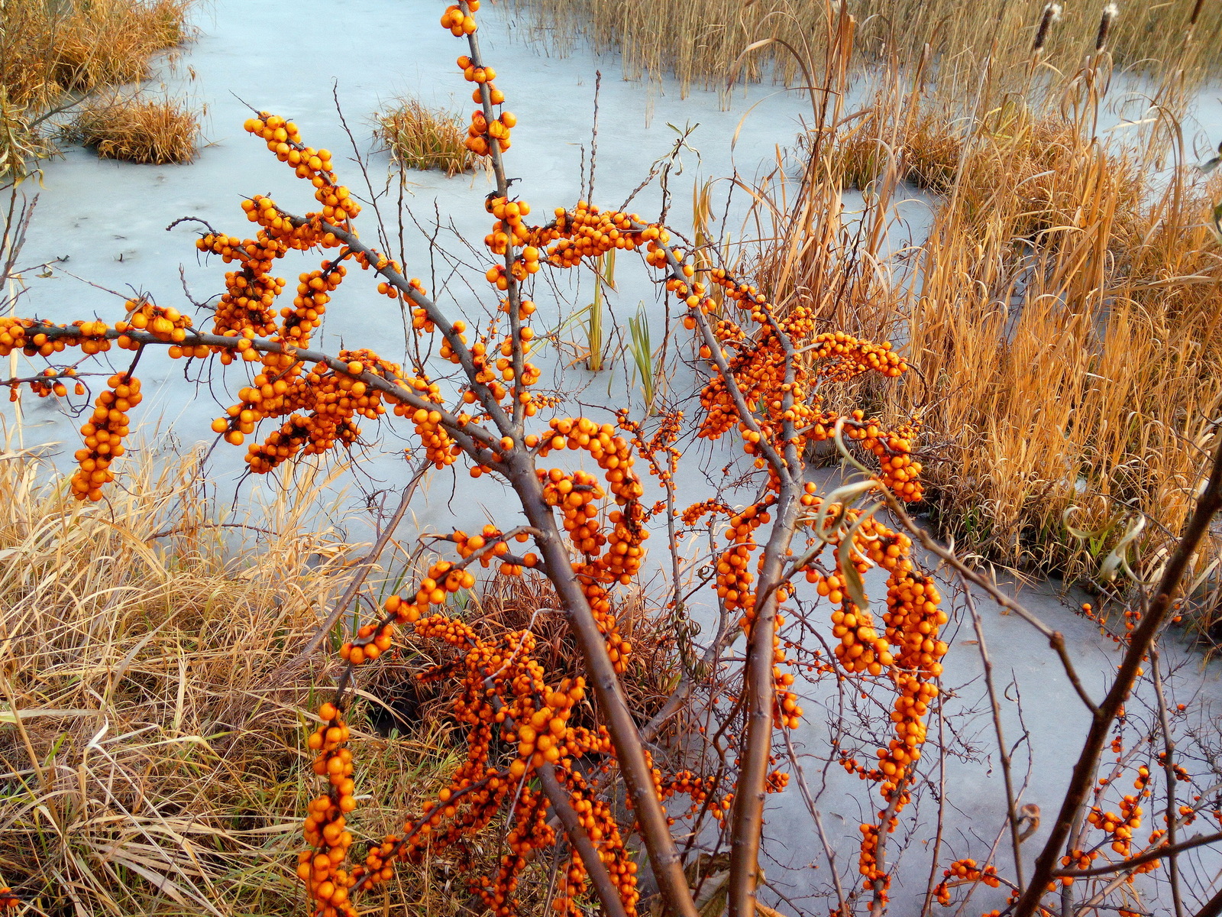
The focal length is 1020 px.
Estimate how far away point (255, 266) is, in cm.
98.6
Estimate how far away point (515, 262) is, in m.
0.991
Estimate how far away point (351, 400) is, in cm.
90.2
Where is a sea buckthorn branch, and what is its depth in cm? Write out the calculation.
Position in the image: (1000, 737)
Endpoints: (965, 584), (1022, 884)
Span in the image = sqrt((1022 - 965)**2 + (884 - 584)**2) = 305 px
True span ~ 27.7 cm
Depth = focal length * true span / span in the image = 1020 * 27.7 / 305 = 92.6 cm
